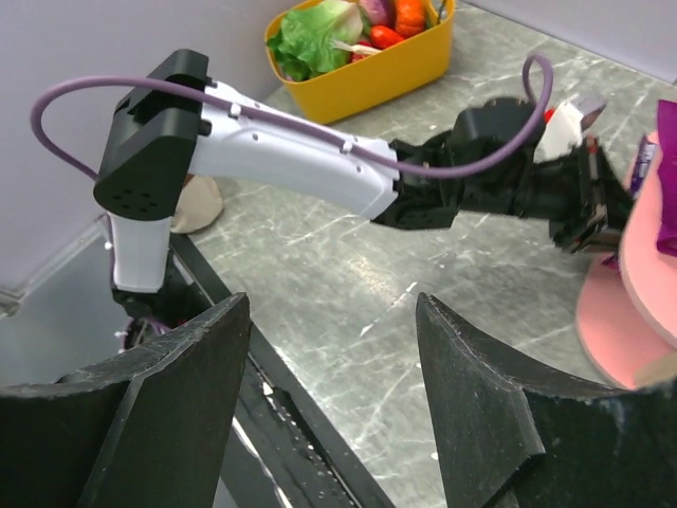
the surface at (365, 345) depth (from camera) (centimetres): 56.7
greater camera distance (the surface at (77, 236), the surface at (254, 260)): surface at (77, 236)
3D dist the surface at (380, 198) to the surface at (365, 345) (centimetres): 26.0
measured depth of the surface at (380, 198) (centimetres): 37.5
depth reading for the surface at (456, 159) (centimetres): 36.5
